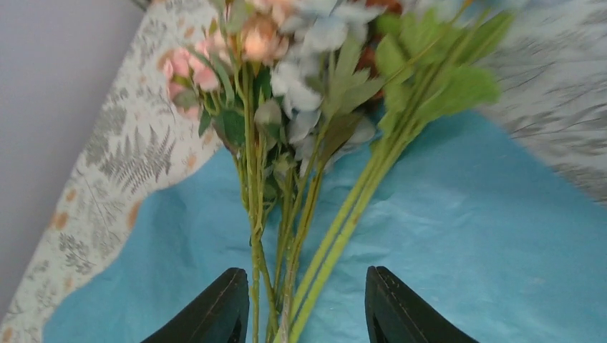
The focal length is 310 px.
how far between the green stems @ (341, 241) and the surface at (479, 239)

About 9.3 centimeters apart.

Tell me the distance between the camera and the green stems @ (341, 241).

22.2 centimeters, roughly.

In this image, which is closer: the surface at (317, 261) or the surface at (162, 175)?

The surface at (317, 261) is nearer.

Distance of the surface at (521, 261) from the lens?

19.2 centimeters or so.

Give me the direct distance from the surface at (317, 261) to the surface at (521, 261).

About 13.2 centimeters.

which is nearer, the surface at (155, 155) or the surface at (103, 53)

Looks like the surface at (155, 155).

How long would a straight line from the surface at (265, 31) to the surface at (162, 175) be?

Straight line: 23.5 centimeters.

